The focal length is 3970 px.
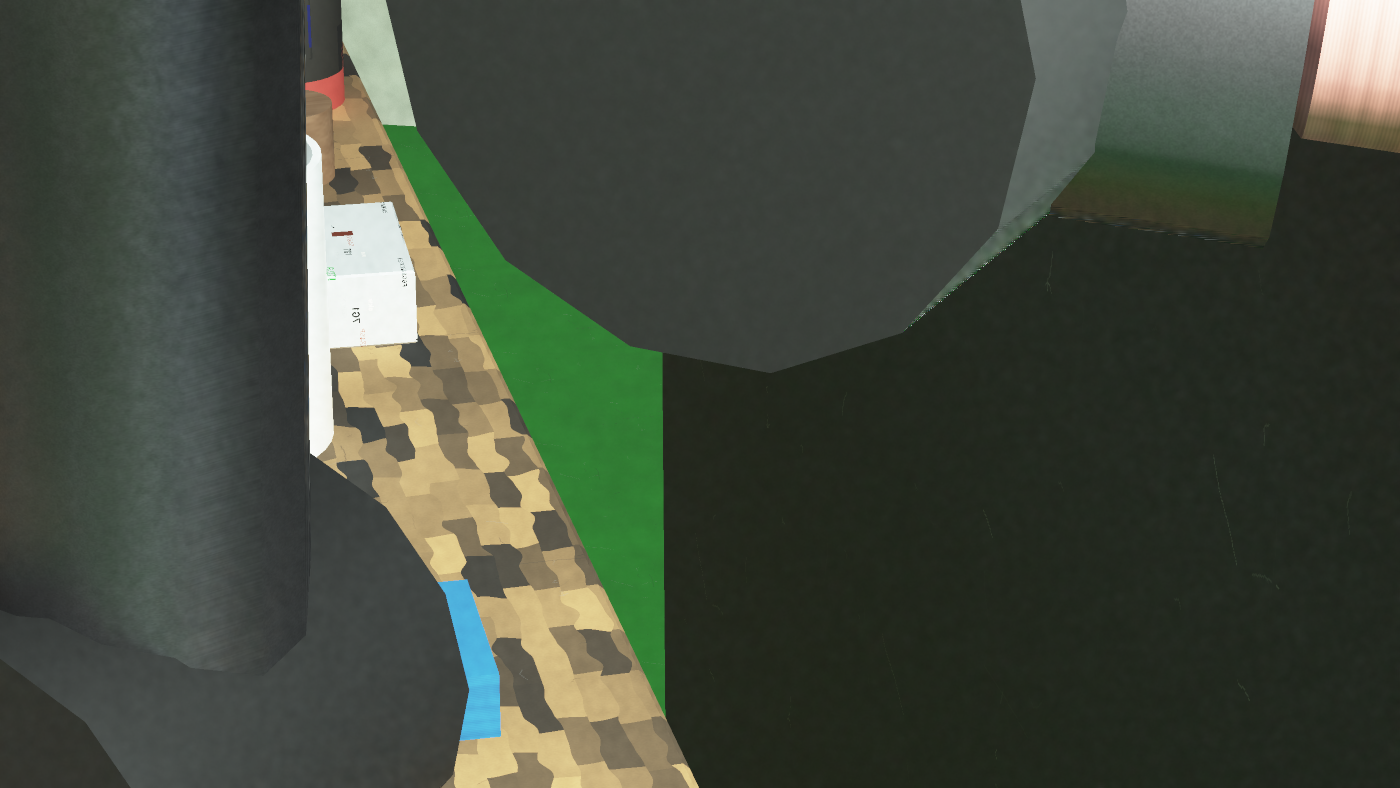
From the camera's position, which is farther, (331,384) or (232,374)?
(331,384)

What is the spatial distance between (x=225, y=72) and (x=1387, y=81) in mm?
278

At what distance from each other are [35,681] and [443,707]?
12.0cm

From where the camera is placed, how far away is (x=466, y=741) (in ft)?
3.821

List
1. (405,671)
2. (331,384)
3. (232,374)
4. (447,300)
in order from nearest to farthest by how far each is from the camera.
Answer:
(232,374) < (405,671) < (331,384) < (447,300)

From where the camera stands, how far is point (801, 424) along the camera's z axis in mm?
1948

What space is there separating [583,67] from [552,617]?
0.654 m

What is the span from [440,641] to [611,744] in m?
0.258

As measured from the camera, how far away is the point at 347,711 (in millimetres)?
879

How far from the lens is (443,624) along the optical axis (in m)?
0.913

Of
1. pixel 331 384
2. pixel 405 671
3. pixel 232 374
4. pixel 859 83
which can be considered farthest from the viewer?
pixel 331 384

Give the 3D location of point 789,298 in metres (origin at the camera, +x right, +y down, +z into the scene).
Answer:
(0.013, -0.014, 0.594)

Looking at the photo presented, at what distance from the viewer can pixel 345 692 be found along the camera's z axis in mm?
879

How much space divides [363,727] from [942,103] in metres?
0.353

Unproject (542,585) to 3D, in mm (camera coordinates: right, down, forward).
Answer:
(-50, 61, 1259)

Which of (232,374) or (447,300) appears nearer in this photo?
(232,374)

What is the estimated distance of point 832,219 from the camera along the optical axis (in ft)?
1.921

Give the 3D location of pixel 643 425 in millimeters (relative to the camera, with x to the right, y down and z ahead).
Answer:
(-50, 28, 3544)

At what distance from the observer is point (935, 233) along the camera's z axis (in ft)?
1.897

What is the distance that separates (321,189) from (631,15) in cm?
74.9

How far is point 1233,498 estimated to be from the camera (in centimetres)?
134.3

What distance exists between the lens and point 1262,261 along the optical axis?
129.4cm

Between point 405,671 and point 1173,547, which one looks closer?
point 405,671
